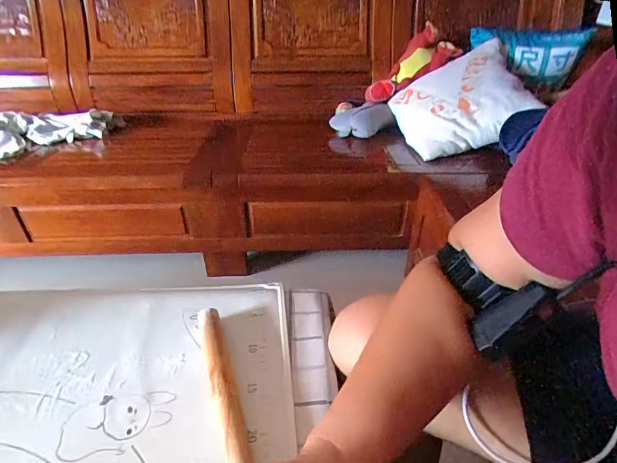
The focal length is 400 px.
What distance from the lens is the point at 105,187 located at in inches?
41.42

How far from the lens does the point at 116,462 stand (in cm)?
34.8

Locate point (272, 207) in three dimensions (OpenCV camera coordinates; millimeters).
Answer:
(-97, -65, 1075)

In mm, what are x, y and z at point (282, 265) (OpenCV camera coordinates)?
(-85, 109, 1269)

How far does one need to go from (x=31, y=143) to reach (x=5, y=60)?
490 mm

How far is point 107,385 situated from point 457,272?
367 millimetres

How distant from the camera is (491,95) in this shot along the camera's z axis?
1207 mm

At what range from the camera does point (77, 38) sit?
4.803 ft

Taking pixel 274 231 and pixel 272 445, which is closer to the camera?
pixel 272 445

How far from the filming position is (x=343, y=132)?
1.29m

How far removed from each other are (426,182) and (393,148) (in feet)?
0.53

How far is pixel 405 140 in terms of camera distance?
1.18 metres

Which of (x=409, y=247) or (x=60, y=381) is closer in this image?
(x=60, y=381)

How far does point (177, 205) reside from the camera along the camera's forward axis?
1089mm

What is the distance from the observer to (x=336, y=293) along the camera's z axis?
1337mm

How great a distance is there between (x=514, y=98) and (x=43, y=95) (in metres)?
1.62

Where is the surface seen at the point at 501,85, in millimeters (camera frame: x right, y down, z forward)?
(597, -450, 1222)

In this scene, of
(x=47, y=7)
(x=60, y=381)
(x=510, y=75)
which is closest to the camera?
(x=60, y=381)

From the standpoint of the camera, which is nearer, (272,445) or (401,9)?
(272,445)

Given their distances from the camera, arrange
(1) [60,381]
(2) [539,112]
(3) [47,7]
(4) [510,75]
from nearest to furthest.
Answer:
(1) [60,381]
(2) [539,112]
(4) [510,75]
(3) [47,7]

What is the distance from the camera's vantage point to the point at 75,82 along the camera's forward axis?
4.688 ft

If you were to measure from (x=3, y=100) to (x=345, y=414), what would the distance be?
1.82m

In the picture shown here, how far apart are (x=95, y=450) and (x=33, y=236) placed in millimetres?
1013
